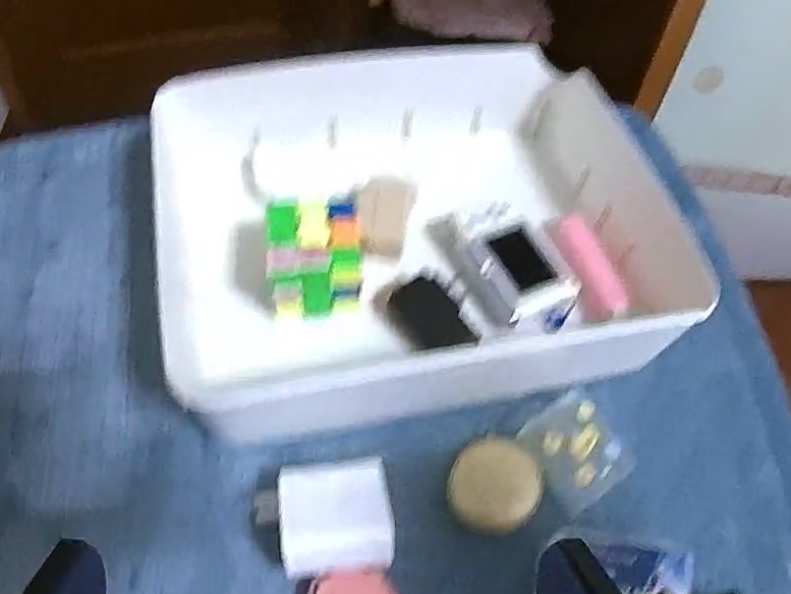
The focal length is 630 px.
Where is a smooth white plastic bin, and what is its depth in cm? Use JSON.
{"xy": [473, 123], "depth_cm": 45.9}
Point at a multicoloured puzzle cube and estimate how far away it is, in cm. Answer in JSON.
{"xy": [315, 261], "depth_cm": 35.3}
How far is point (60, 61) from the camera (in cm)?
128.0
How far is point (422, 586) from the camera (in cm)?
32.3
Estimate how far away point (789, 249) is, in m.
1.095
